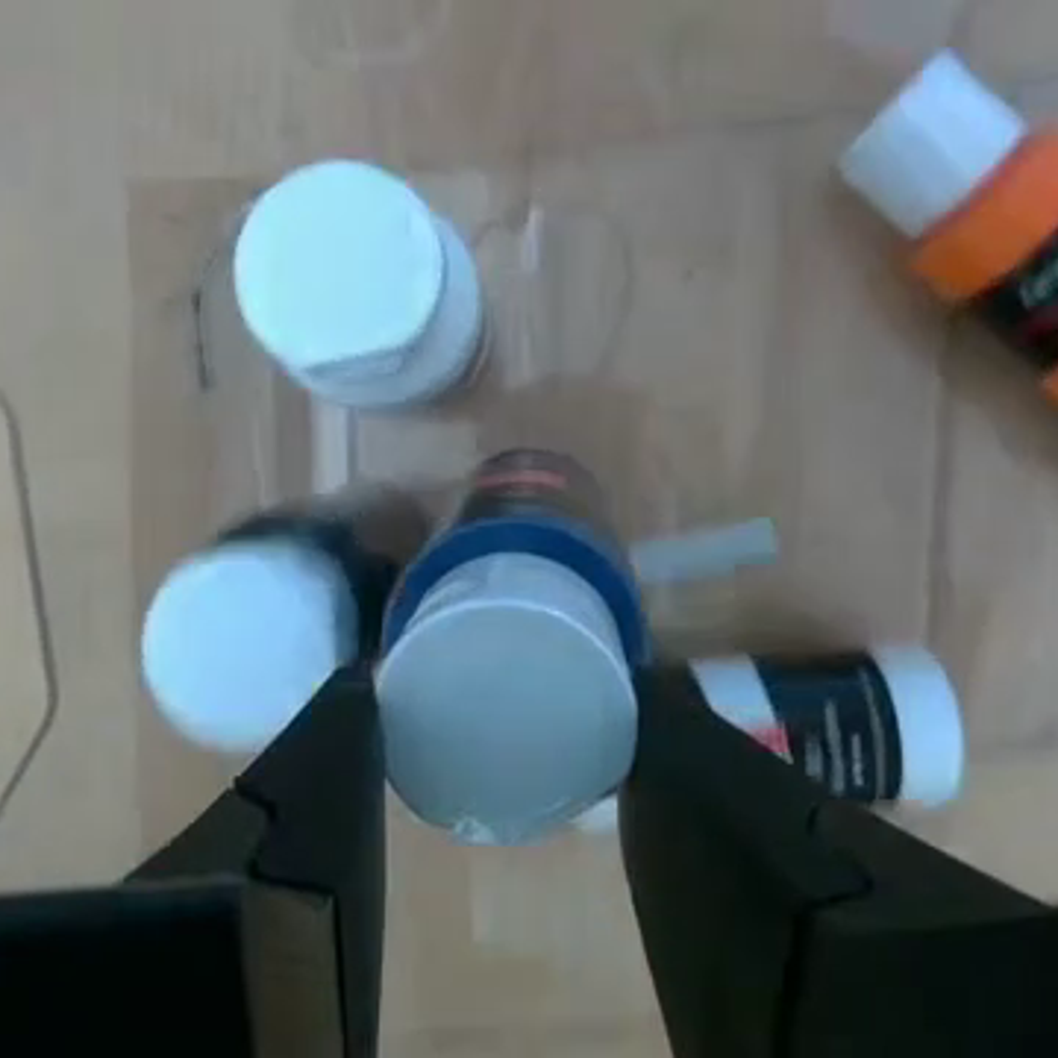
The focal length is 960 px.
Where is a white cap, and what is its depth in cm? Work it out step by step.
Position in the image: (944, 133)
Edges: (889, 104), (974, 189)
Size in pixels = √((974 − 889)² + (189 − 104)²) = 120 px
Actual size ≈ 2.3 cm
Depth = focal length × actual size / size in pixels = 960 × 2.3 / 120 = 18.4 cm
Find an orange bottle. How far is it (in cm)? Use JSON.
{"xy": [1047, 248], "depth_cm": 17.1}
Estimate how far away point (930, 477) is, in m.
0.207
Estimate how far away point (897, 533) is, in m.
0.209
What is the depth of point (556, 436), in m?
0.216
